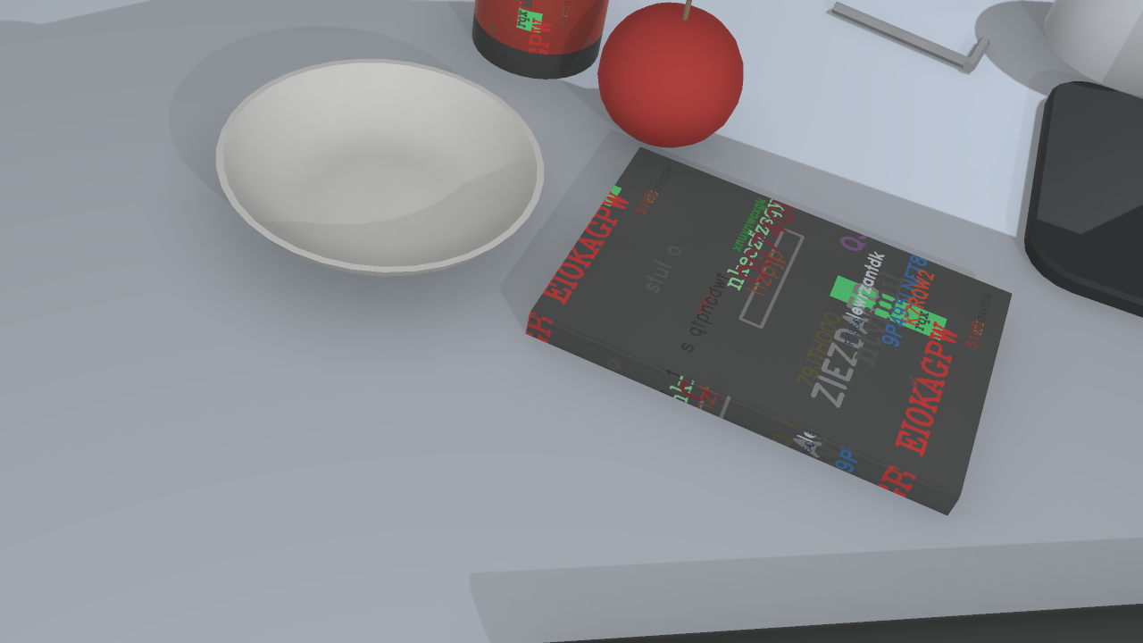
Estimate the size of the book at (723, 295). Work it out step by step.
Physical size: about 17.8 cm
Edges: (581, 234), (982, 406)
Size in the image = sqrt((982 - 581)^2 + (406 - 234)^2) = 436 px
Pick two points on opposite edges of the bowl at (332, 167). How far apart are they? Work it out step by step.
Physical size: about 13.5 cm
Edges: (216, 167), (543, 167)
Size in the image = 543 - 216 = 327 px
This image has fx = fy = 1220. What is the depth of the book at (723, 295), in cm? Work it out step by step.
Depth = focal length * physical size / size in the image = 1220 * 17.8 / 436 = 49.8 cm
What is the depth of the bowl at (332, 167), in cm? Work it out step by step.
Depth = focal length * physical size / size in the image = 1220 * 13.5 / 327 = 50.4 cm
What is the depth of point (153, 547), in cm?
40.5
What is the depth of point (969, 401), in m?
0.487
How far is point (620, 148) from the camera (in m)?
0.583
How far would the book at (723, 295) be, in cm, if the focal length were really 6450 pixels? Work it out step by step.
Depth = focal length * physical size / size in the image = 6450 * 17.8 / 436 = 263.3 cm
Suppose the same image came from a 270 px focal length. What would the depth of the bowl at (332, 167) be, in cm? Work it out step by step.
Depth = focal length * physical size / size in the image = 270 * 13.5 / 327 = 11.1 cm
